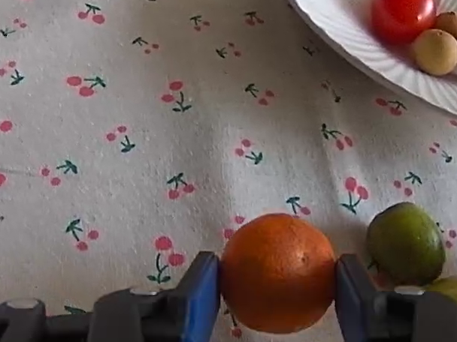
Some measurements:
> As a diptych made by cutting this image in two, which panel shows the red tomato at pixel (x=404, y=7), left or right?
Right
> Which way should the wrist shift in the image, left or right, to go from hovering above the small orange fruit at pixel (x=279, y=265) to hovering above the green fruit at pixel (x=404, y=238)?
Right
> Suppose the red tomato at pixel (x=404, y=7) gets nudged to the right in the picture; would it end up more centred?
No
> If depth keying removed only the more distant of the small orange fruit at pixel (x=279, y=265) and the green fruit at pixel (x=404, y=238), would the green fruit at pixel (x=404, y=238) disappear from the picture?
Yes
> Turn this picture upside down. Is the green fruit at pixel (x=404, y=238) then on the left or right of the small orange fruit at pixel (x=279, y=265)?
Left
